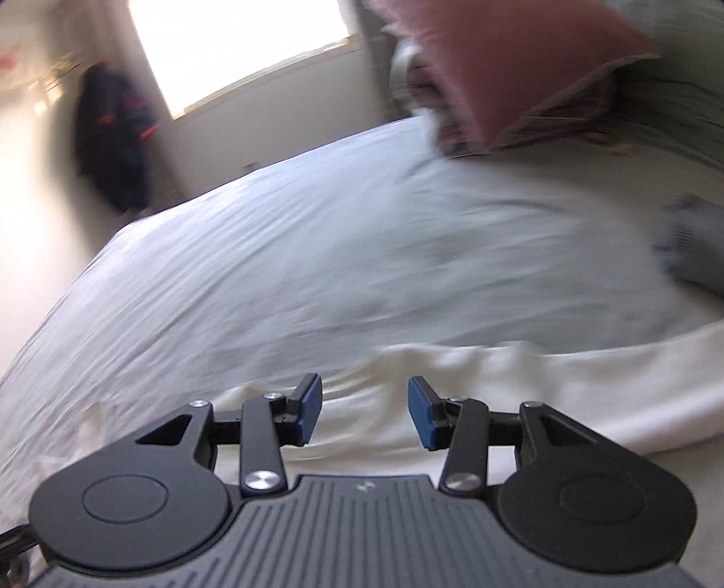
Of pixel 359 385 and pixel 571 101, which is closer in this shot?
pixel 359 385

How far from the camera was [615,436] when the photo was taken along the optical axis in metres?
0.177

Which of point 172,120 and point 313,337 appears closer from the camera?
point 313,337

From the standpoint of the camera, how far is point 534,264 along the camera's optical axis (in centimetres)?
34.3

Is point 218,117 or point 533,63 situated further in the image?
point 218,117

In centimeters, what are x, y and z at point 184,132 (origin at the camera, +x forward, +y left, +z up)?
(207.7, 130.6, 119.3)

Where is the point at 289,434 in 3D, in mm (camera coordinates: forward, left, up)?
(94, 22, -41)

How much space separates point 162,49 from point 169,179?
1.079 m

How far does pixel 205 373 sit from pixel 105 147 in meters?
2.257

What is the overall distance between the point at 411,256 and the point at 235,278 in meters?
0.308

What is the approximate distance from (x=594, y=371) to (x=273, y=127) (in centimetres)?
240.6

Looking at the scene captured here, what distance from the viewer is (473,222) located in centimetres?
45.2

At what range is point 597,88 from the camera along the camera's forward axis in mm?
528

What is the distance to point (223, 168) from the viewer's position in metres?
2.267

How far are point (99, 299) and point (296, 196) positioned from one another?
662 millimetres

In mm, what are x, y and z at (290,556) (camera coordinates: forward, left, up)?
(38, 10, -38)

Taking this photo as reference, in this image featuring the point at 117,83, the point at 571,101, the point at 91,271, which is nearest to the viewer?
the point at 571,101

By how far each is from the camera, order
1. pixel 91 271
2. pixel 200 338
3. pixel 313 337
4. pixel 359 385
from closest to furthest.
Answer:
pixel 359 385 → pixel 313 337 → pixel 200 338 → pixel 91 271

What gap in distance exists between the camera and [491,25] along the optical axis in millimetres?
411

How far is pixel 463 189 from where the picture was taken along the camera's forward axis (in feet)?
1.799

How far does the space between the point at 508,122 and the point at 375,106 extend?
1748 millimetres

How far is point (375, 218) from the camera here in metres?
0.564

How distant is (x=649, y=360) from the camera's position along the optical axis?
20.8 centimetres
